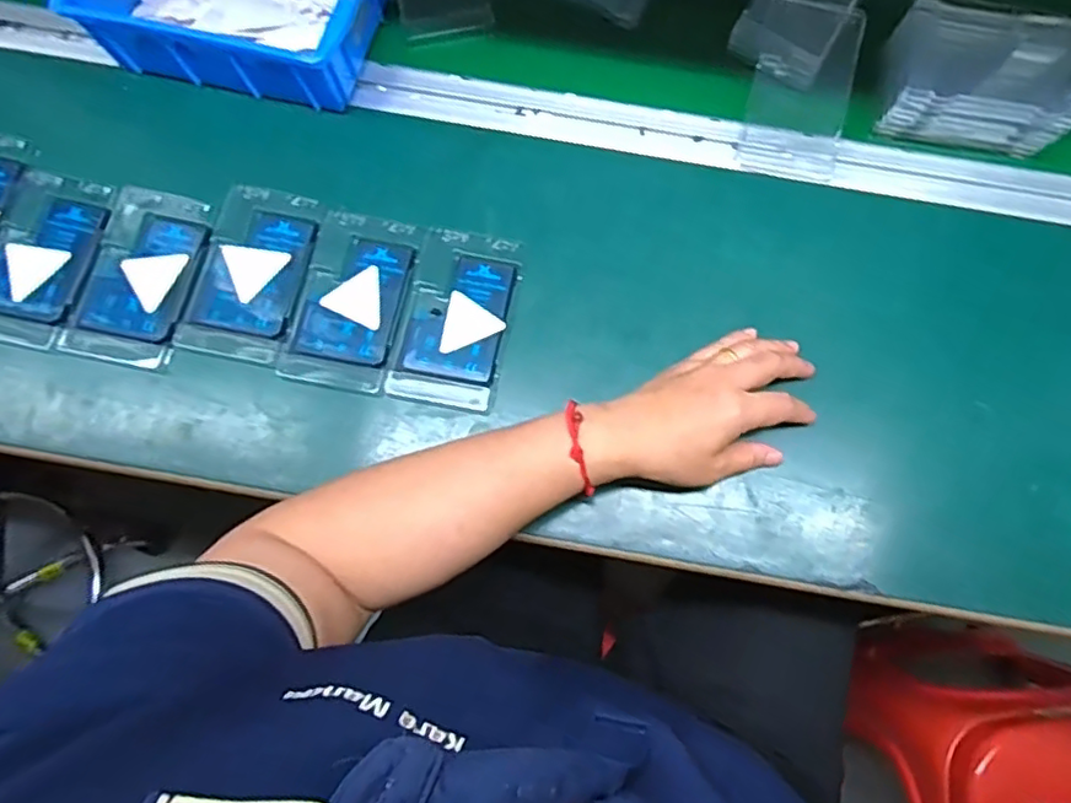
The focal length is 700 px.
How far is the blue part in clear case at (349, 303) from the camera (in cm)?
50.5
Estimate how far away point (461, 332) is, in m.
0.50
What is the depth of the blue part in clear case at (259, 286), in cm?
51.0
